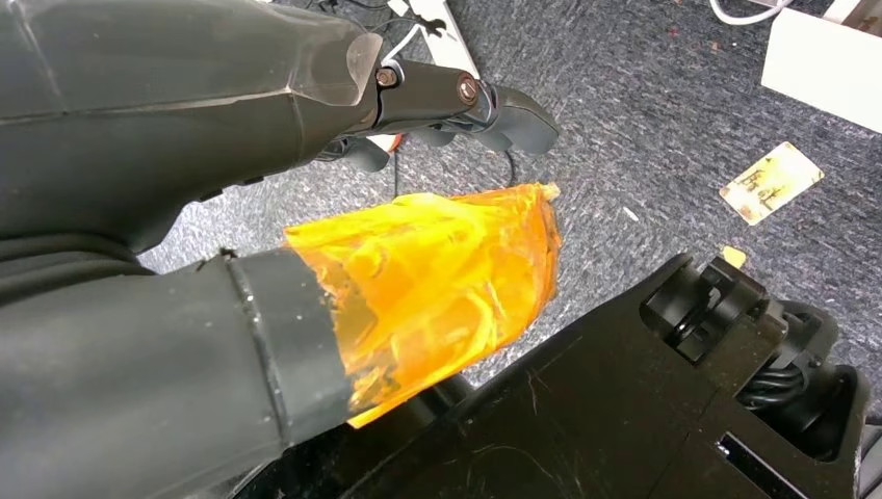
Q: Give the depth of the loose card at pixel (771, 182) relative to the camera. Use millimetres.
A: 469 millimetres
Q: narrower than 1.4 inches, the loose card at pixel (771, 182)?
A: no
